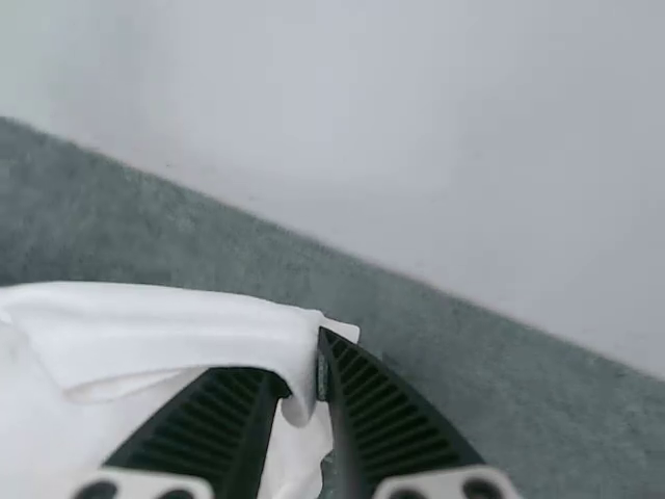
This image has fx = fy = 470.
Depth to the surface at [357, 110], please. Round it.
0.32 meters
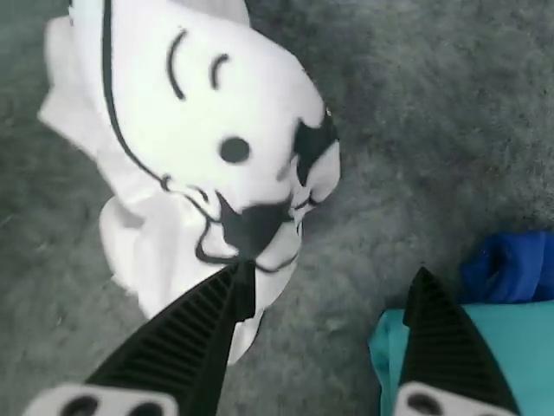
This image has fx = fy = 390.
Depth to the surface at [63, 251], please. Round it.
0.21 meters
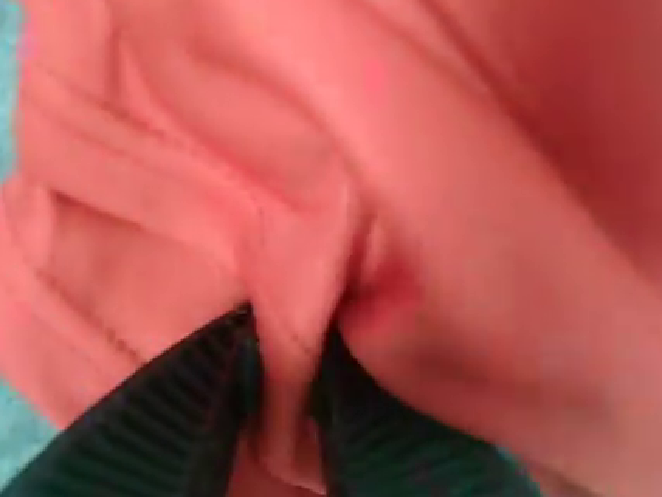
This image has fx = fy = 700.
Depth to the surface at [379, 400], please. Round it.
0.11 meters
